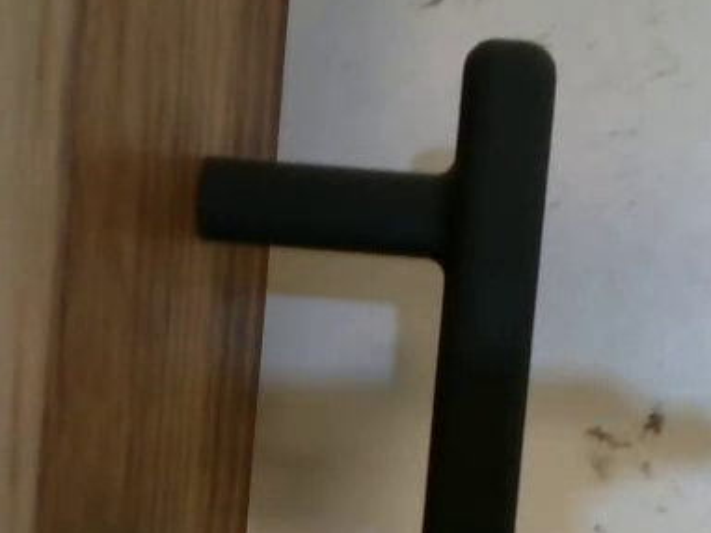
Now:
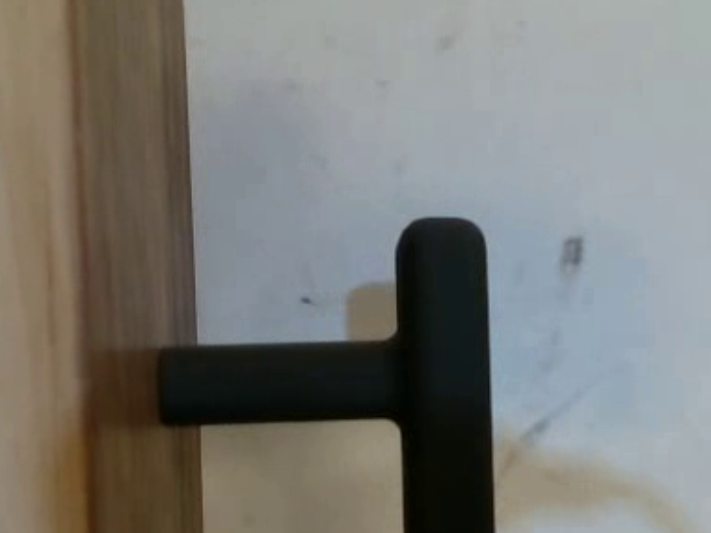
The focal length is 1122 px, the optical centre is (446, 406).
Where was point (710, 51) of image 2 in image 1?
out of view
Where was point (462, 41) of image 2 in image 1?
out of view
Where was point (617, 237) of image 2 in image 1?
out of view
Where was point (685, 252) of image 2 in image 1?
out of view
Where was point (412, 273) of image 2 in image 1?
moved
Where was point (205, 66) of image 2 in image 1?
out of view
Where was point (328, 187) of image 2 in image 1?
out of view
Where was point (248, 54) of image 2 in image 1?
out of view
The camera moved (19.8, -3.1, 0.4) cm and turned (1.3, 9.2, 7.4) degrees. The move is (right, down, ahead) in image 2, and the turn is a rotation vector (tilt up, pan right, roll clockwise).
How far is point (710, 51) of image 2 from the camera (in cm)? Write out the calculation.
In image 1: out of view, so can't triangulate
Depth by eye ≈ 26.4 cm
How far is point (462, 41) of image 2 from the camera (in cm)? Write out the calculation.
In image 1: out of view, so can't triangulate
Depth by eye ≈ 26.0 cm
